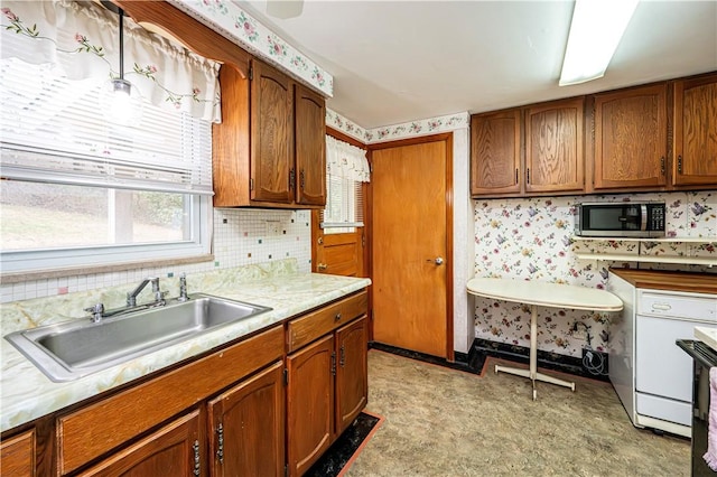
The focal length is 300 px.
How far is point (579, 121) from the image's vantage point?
90.5 inches

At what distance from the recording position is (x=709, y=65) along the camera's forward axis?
187 centimetres

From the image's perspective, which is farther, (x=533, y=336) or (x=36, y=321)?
(x=533, y=336)

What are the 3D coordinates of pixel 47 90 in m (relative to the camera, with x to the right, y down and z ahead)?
(-1.16, -0.56, 1.12)

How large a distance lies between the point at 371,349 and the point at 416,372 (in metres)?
0.61

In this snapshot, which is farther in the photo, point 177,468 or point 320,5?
point 320,5

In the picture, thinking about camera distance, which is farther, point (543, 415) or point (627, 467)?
point (543, 415)

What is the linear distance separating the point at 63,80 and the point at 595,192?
3.17 m

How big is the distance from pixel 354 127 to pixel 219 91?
5.11ft

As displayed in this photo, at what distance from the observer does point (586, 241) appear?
257cm

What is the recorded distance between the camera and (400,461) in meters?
1.65

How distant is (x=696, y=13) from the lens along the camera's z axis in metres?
1.40

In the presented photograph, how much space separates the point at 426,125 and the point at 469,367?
2275mm

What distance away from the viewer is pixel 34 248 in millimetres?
1125

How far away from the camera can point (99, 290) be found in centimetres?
123

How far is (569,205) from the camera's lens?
2.62m

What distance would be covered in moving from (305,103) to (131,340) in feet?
4.99

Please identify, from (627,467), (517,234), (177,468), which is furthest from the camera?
(517,234)

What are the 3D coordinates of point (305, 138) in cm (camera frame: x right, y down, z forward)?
(-33, -62, 185)

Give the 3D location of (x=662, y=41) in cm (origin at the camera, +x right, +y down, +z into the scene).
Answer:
(165, -107, 162)

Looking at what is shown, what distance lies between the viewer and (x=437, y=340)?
287 centimetres

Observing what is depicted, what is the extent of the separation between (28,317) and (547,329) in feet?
11.2

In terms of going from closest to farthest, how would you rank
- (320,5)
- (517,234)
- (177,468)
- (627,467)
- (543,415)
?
(177,468) < (320,5) < (627,467) < (543,415) < (517,234)
